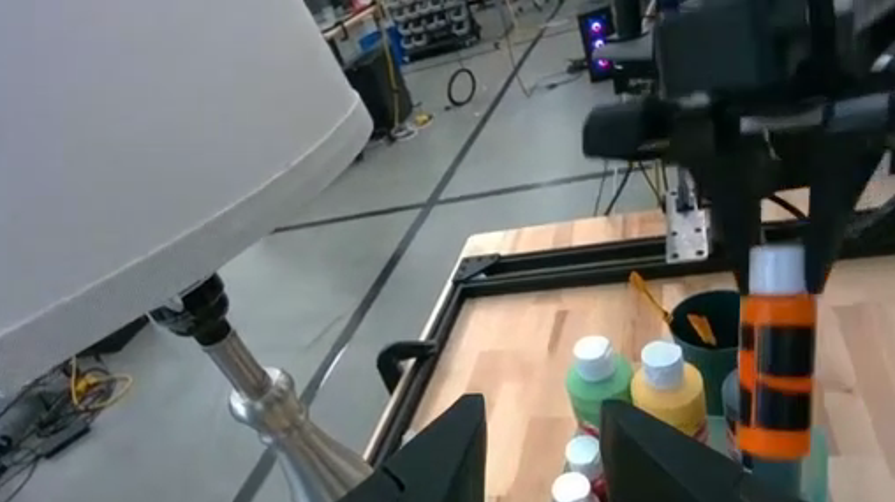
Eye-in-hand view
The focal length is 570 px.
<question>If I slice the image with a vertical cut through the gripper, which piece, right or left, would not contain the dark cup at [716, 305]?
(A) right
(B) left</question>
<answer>(B)</answer>
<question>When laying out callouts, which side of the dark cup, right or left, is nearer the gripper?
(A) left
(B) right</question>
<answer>(A)</answer>
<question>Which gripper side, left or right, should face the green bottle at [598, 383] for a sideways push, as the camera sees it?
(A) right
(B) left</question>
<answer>(A)</answer>
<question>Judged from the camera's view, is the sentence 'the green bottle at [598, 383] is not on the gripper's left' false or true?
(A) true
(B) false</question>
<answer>(A)</answer>
